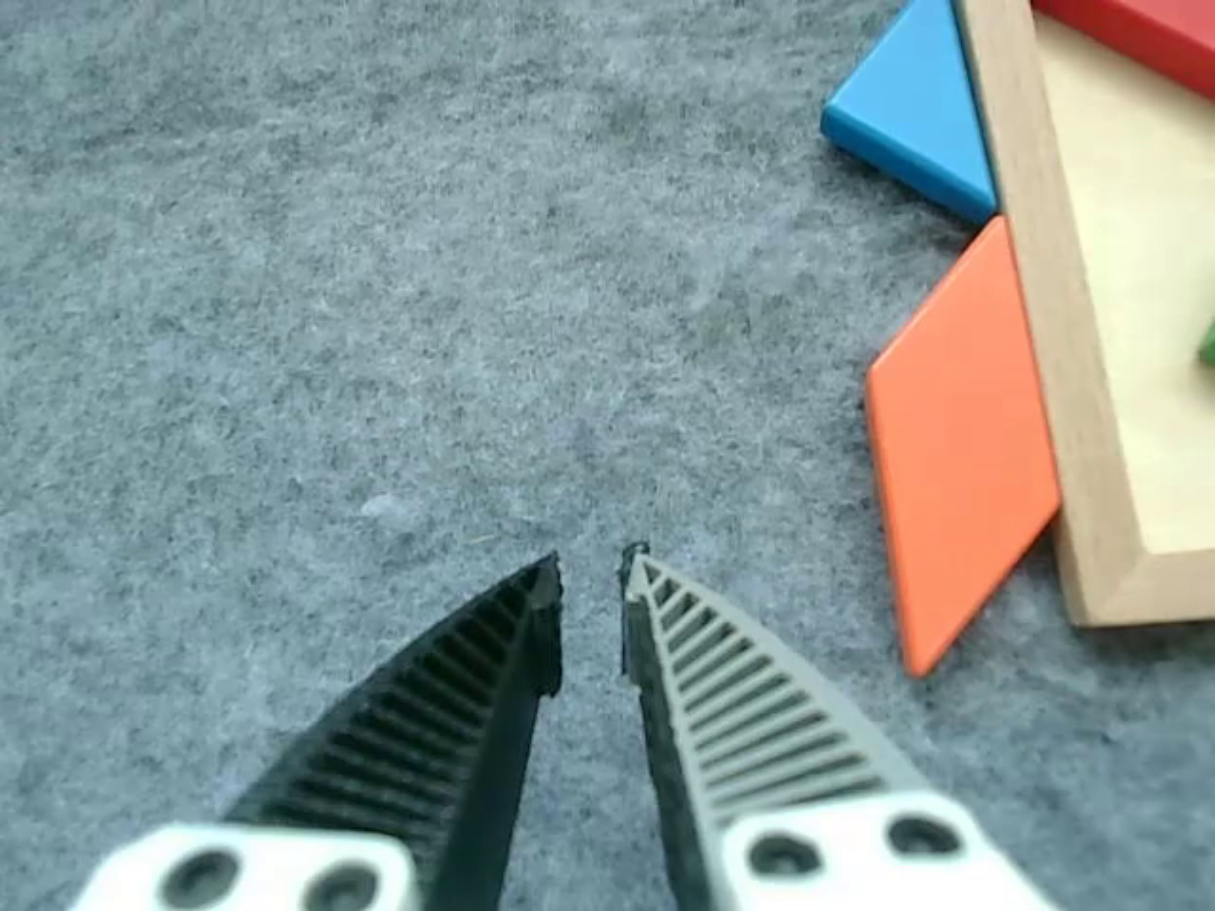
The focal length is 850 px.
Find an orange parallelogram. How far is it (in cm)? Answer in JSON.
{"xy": [963, 456], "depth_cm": 13.3}
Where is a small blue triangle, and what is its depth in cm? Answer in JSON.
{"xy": [904, 114], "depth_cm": 14.6}
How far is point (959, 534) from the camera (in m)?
0.130
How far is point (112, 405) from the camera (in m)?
0.176
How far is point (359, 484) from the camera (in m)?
0.161
